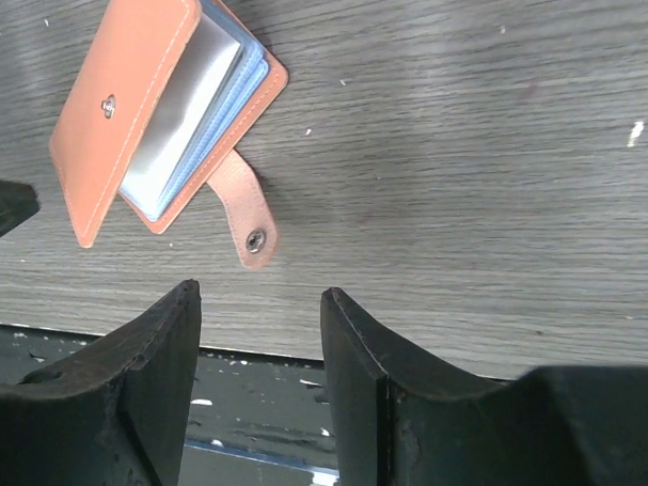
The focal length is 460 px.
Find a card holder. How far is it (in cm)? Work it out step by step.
Pixel: (155, 149)
Opposite edges: (59, 119), (246, 129)
Size in pixels = √((246 - 59)² + (129 - 119)²) = 187 px
Physical size ≈ 8.4 cm
Depth = focal length × physical size / size in pixels = 460 × 8.4 / 187 = 20.7 cm
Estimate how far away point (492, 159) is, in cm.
16.6
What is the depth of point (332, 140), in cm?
18.7
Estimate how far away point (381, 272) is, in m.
0.197
